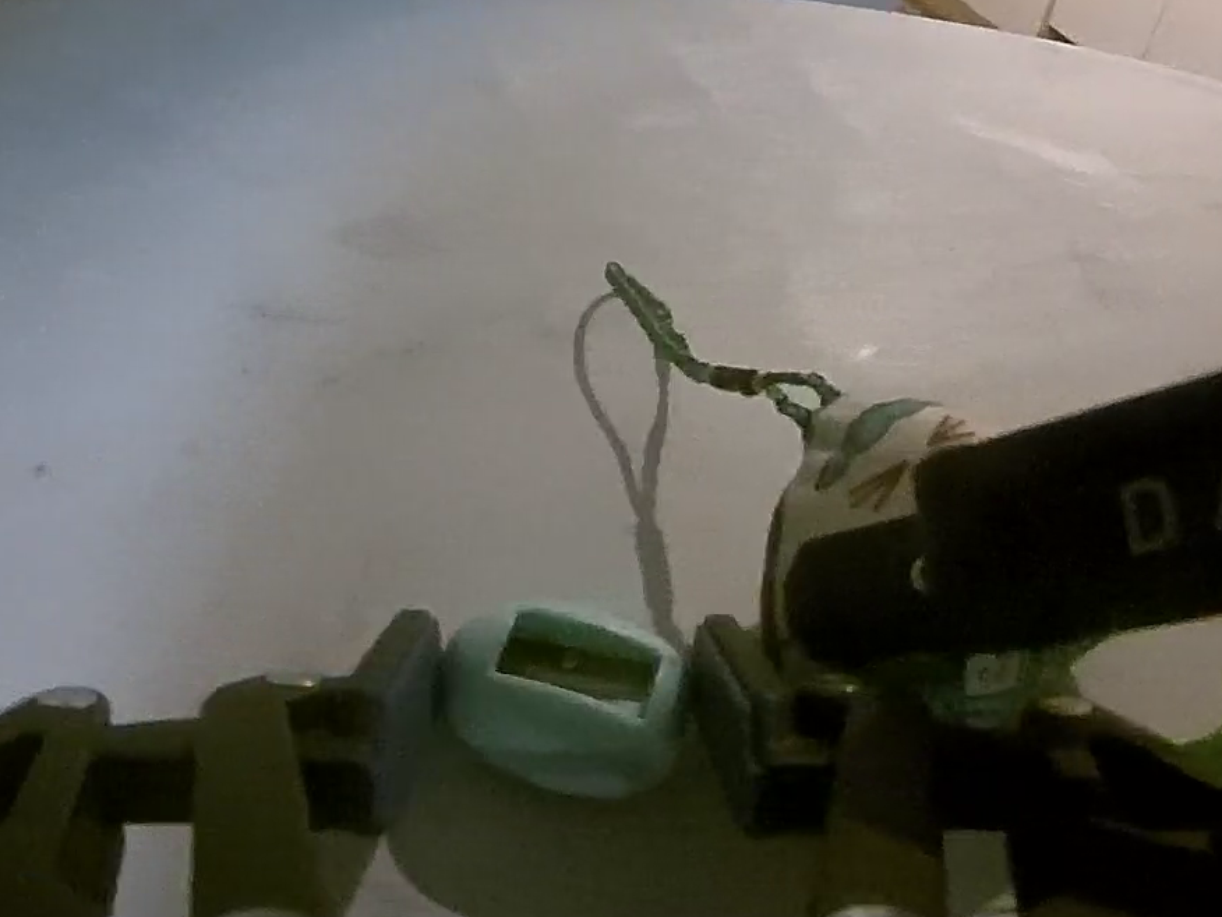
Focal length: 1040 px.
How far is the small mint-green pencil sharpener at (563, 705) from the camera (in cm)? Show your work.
True span ~ 2.7 cm
Edge pixels: (549, 792), (579, 611)
Span in pixels = sqrt((579 - 549)**2 + (792 - 611)**2) = 183 px
Distance from the camera = focal length * true span / span in pixels = 1040 * 2.7 / 183 = 15.3 cm
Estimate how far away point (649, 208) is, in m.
0.29
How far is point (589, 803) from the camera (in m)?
0.16
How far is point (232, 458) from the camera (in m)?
0.20
